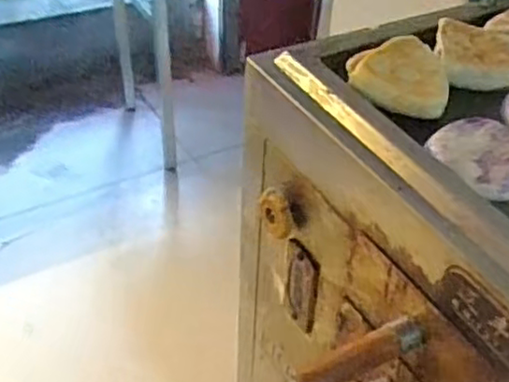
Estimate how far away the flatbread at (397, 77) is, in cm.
72.1
